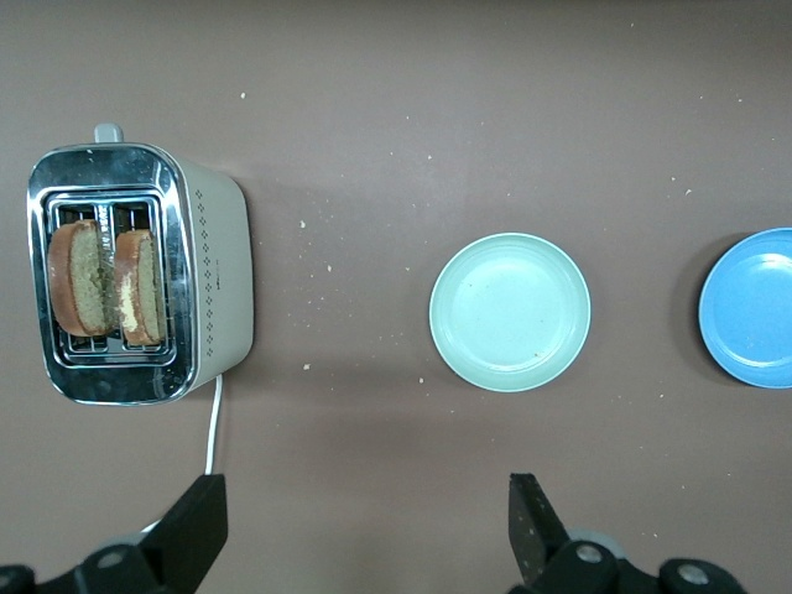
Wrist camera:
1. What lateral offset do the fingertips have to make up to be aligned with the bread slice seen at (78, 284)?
26.8 centimeters left
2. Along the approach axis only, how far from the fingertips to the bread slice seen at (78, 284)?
approximately 25.2 centimeters
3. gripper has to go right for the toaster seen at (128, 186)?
no
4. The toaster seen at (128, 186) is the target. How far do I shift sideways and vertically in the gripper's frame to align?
23.8 centimeters left, 14.4 centimeters up
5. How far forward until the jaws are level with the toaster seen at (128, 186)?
approximately 28.2 centimeters
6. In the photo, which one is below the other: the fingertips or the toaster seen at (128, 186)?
the fingertips
